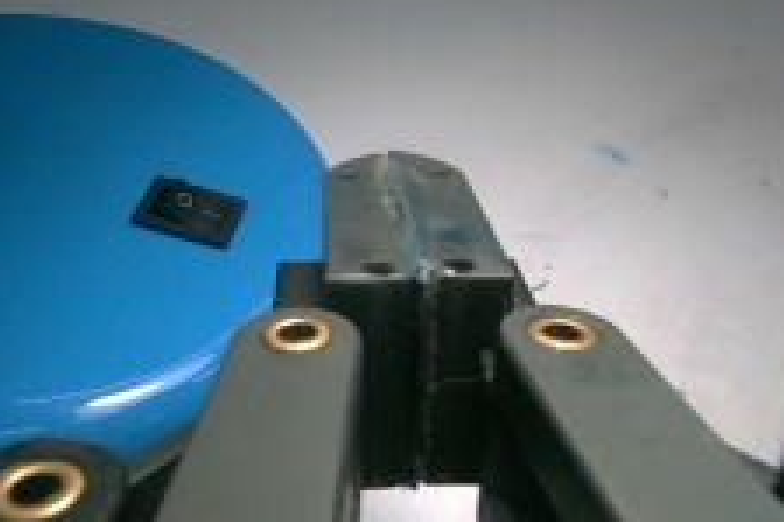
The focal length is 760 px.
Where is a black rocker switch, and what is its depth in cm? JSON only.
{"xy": [190, 211], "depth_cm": 16.2}
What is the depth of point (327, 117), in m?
0.24
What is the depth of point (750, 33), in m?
0.36
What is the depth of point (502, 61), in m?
0.29
